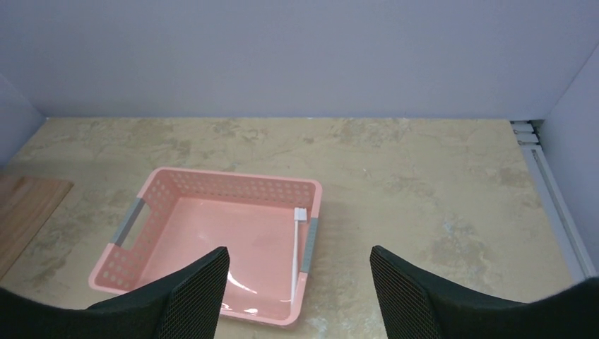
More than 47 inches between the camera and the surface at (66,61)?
No
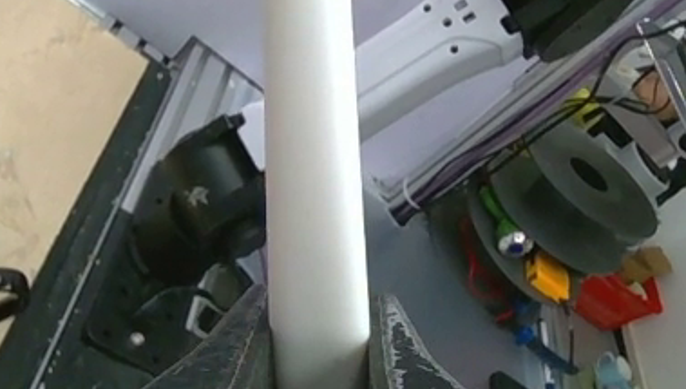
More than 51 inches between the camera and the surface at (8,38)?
No
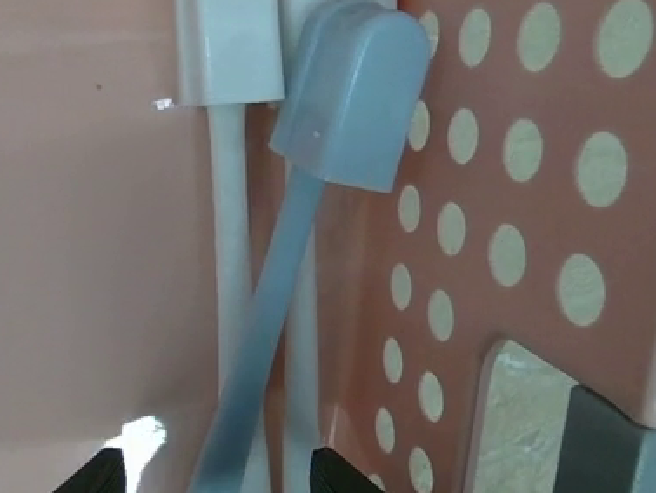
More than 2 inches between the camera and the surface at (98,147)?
Yes
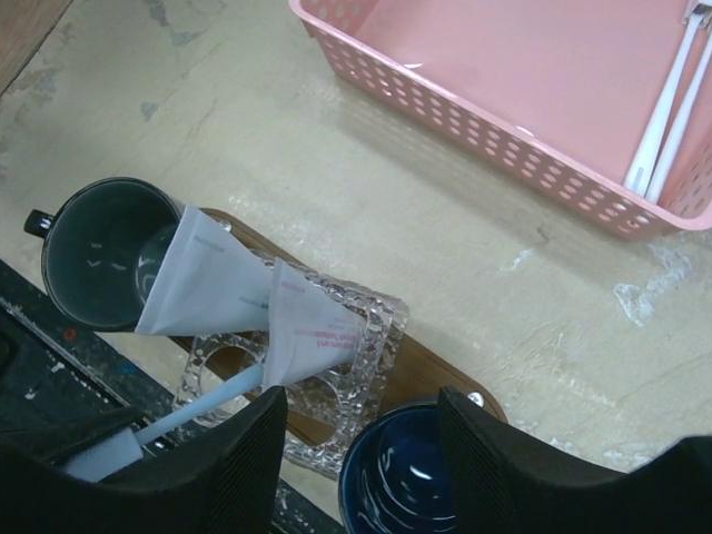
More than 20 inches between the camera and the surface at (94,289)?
No
